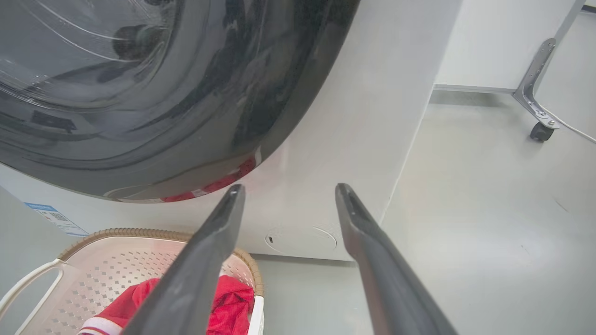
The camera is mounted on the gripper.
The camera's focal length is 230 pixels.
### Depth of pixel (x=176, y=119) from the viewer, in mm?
Somewhere near 174 mm.

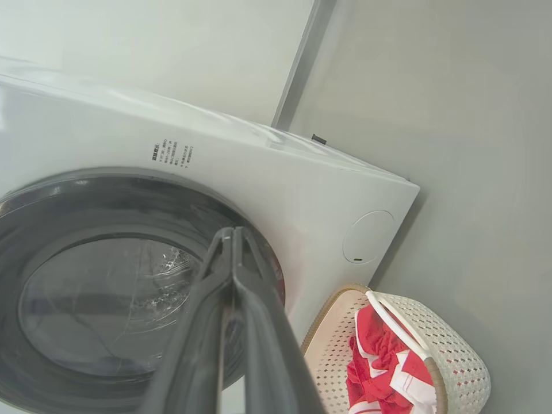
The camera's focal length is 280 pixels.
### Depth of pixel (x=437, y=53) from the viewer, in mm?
Somewhere near 603 mm.

